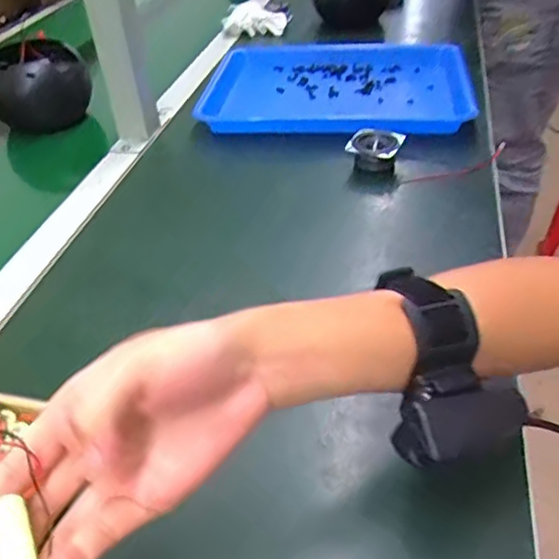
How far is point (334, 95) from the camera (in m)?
0.750
